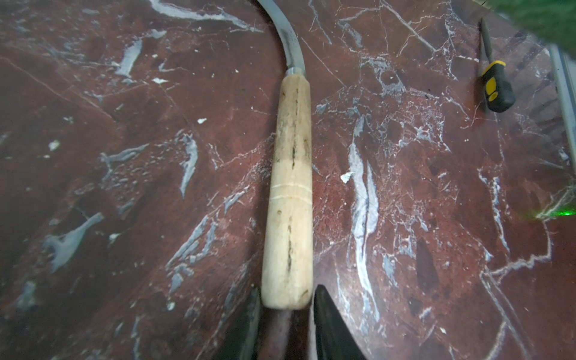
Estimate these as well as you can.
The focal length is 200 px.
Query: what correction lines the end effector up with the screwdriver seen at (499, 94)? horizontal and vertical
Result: Move the gripper 0.193 m right and 0.070 m up.
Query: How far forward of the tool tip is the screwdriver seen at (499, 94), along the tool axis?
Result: About 0.134 m, forward only.
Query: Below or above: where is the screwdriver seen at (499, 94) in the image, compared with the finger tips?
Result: The screwdriver seen at (499, 94) appears above the finger tips in the image.
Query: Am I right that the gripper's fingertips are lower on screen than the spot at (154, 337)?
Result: No.
